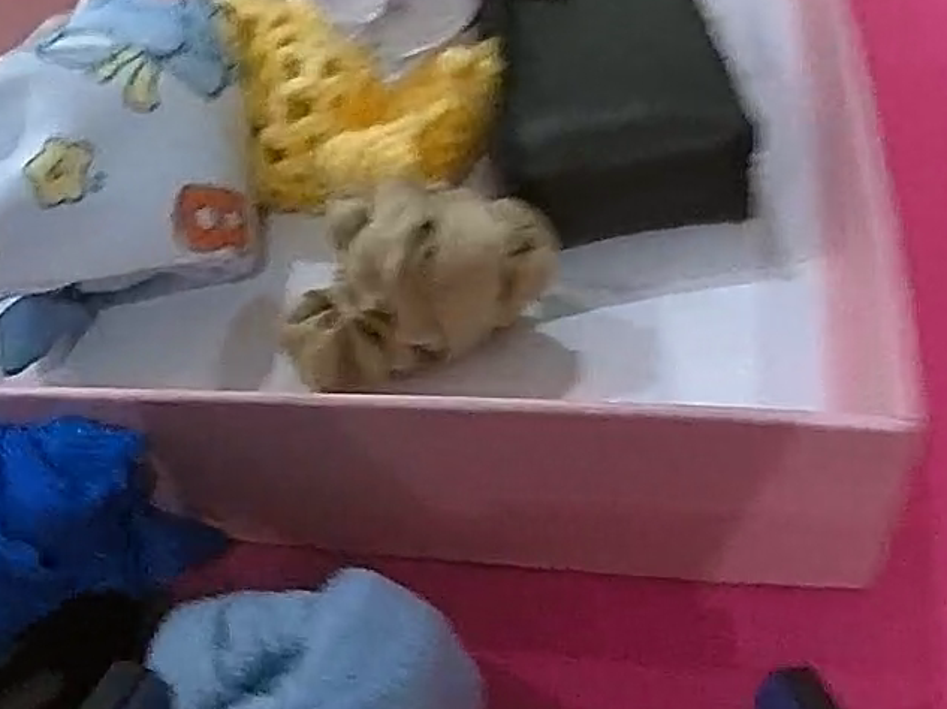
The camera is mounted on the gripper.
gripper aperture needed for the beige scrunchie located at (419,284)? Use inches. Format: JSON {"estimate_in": 1.4}
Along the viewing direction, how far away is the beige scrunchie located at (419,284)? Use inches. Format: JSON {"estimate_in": 6.6}
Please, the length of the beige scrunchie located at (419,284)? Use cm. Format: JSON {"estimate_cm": 5.6}
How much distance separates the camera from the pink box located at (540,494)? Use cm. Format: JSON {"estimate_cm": 13.7}
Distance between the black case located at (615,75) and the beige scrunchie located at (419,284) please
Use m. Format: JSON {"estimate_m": 0.070}
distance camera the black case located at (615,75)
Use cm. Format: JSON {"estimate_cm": 19.0}
